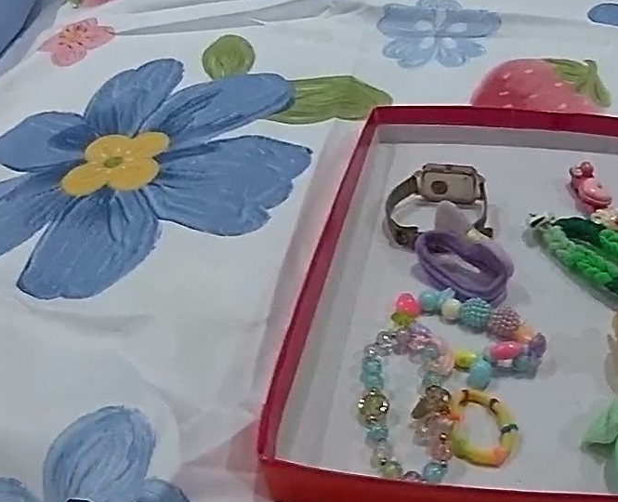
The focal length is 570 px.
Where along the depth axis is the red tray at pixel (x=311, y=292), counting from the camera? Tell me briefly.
Close to 9.9 inches.
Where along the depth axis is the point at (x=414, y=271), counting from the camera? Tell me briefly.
Close to 11.2 inches.
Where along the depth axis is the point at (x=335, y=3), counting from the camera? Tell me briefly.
Close to 20.8 inches.
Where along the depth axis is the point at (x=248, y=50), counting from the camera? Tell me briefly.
Close to 20.0 inches.
